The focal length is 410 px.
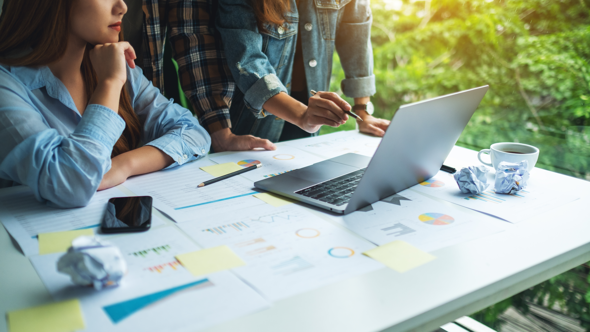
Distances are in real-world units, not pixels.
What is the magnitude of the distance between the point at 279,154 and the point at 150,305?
0.71 meters

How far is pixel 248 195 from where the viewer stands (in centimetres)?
84

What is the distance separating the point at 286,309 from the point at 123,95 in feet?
2.83

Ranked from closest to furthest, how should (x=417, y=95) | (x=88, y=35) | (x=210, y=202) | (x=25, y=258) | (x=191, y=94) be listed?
(x=25, y=258) < (x=210, y=202) < (x=88, y=35) < (x=191, y=94) < (x=417, y=95)

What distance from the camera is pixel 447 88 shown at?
3213 mm

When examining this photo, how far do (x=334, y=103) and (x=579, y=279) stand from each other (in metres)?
1.37

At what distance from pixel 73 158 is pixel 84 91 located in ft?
1.34

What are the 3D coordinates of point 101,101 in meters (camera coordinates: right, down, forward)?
(-0.42, -0.14, 0.89)

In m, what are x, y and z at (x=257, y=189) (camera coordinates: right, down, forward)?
(-0.08, 0.05, 0.88)

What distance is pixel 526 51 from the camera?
223cm

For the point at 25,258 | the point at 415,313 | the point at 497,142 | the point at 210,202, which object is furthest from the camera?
the point at 497,142

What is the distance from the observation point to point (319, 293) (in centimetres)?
51

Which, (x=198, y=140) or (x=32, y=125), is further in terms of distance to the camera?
(x=198, y=140)

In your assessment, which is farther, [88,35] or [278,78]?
[278,78]

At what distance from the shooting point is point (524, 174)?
2.90ft

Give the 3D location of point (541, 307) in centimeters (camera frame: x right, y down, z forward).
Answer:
(102, 58, 168)

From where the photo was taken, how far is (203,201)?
809 mm

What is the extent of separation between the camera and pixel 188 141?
42.7 inches

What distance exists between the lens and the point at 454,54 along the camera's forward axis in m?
3.13

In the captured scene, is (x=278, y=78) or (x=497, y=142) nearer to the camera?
(x=278, y=78)

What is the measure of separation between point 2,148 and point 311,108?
0.68m

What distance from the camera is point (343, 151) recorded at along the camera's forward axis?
1.18 metres

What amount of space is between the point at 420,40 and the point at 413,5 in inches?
11.5
